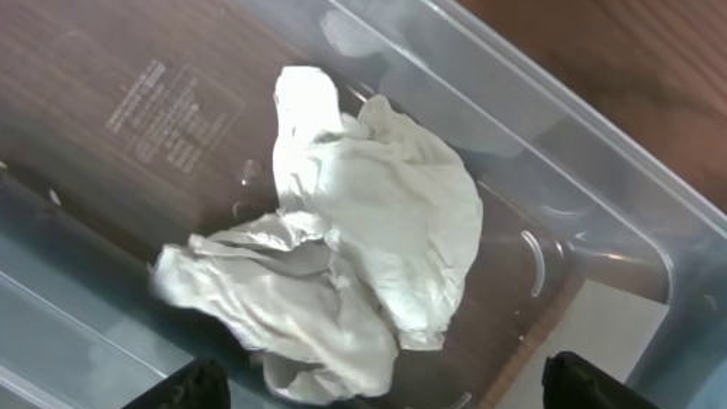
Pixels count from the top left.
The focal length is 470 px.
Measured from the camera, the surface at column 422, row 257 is 18.1cm away.
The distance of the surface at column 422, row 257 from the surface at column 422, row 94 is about 6.2cm.
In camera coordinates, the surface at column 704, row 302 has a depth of 14.2cm.
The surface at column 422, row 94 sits 17.8cm from the camera.
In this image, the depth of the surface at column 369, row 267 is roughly 17.7cm.
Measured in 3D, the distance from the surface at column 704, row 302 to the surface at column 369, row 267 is 11.0cm.
